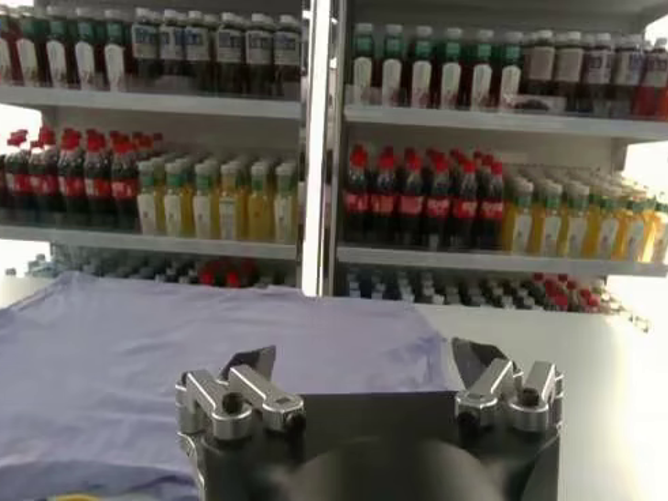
(1) Out of the surface at (584, 426) and the shirt at (117, 368), which is closer in? Answer in JSON.
Solution: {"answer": "surface at (584, 426)"}
(2) Depth-wise, which is further back, the surface at (480, 120) or the surface at (630, 383)? Answer in JSON.
Solution: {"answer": "surface at (480, 120)"}
(3) Along the viewing direction, how far away is the surface at (346, 350) (centimeters)? Round it. Answer in JSON.
Solution: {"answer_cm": 52}
(4) From the camera, how far is the surface at (646, 215) (centimeters)? Round it. Answer in JSON.
Solution: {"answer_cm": 111}
(5) Which is nearest the camera out of the surface at (148, 206) and the surface at (86, 117)? Answer in JSON.
Solution: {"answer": "surface at (148, 206)"}
(6) What's the as-the-crow-flies distance from the shirt at (117, 368) to the surface at (646, 215) (centimeters)? Round it. Answer in JSON.
Solution: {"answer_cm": 123}
